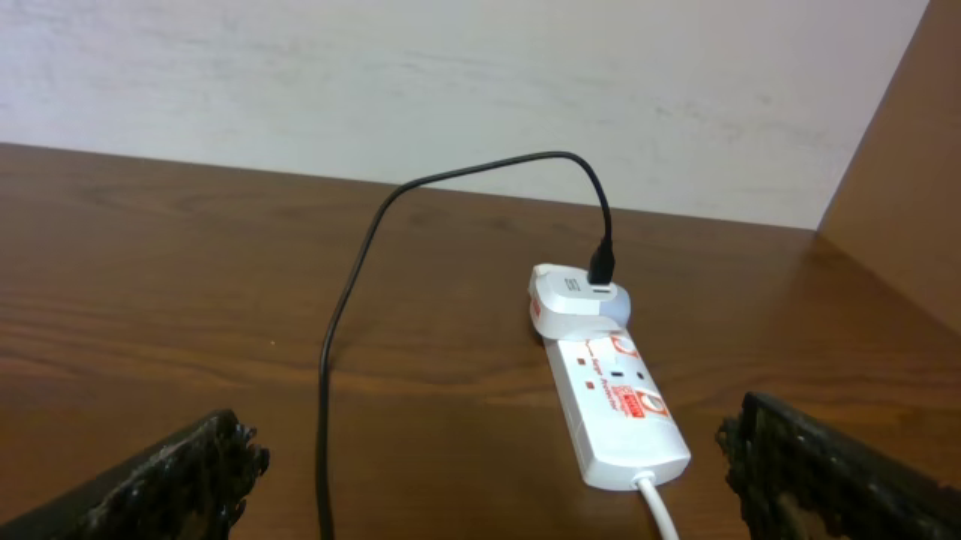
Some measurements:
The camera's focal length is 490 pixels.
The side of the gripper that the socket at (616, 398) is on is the right.
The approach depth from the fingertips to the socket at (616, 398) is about 17 centimeters.
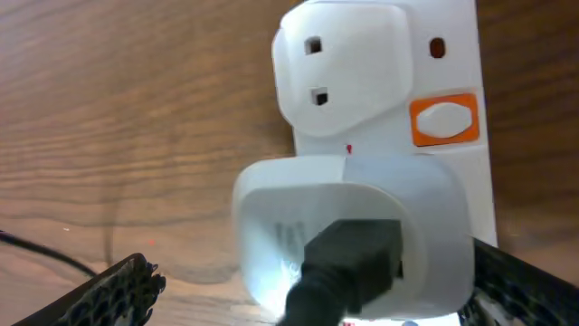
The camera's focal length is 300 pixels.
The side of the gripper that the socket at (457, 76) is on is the right.
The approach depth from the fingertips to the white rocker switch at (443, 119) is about 2 centimeters.
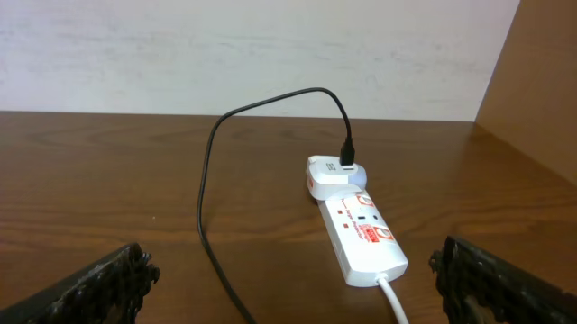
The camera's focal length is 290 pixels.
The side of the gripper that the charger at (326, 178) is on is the right.
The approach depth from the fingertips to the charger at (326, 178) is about 24 centimeters.
